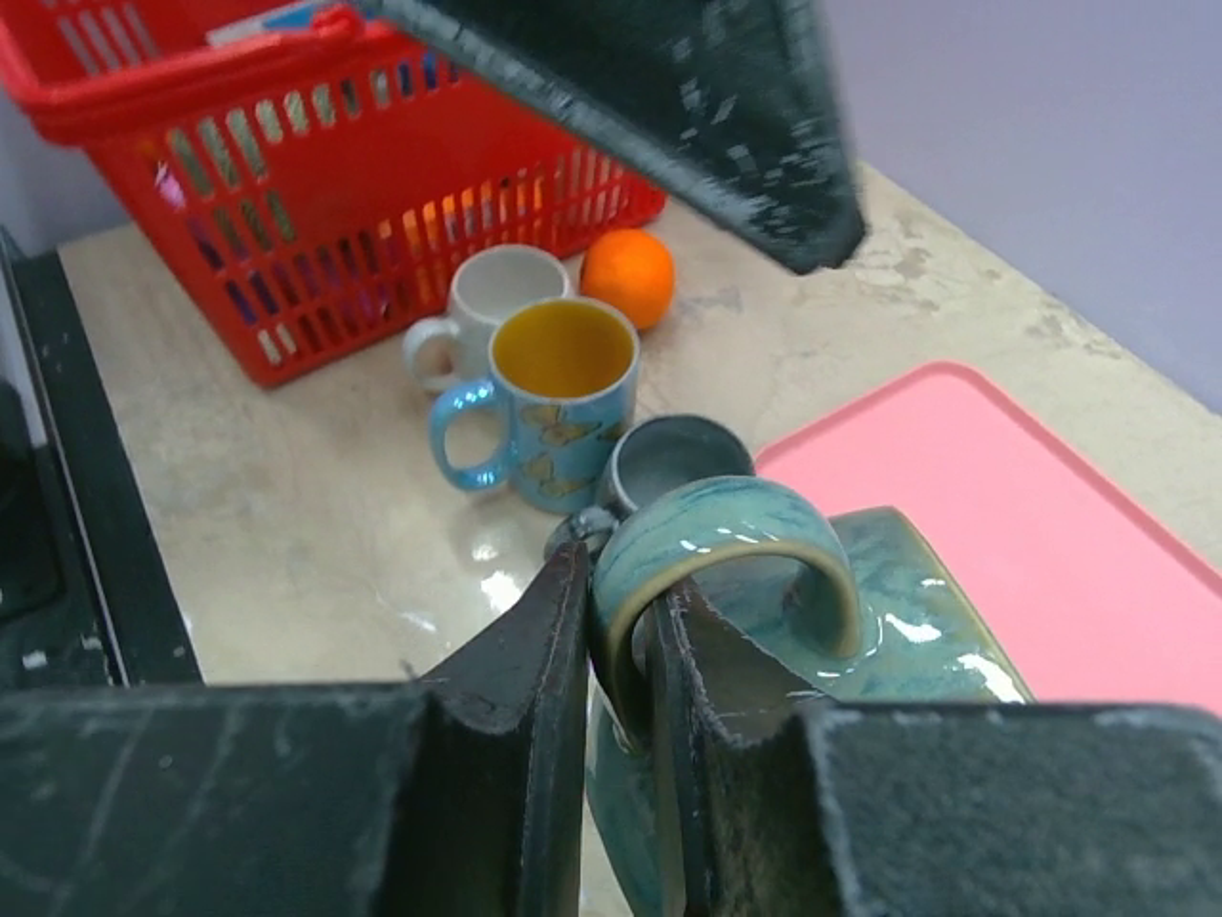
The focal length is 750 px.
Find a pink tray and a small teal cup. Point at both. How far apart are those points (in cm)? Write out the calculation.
Pink tray: at (1100, 606), depth ≈ 46.6 cm
Small teal cup: at (558, 383), depth ≈ 47.8 cm
Offset across the image ≈ 36.8 cm
Depth offset = 47.8 - 46.6 = 1.2 cm
Distance = sqrt(offset across the image^2 + depth offset^2) = sqrt(36.8^2 + 1.2^2) = 36.8 cm
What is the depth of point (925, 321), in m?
0.617
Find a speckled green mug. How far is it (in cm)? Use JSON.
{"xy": [715, 520], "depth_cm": 11.6}
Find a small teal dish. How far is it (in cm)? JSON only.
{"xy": [927, 644], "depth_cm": 12.6}
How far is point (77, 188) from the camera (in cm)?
62.8
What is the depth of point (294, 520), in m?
0.485
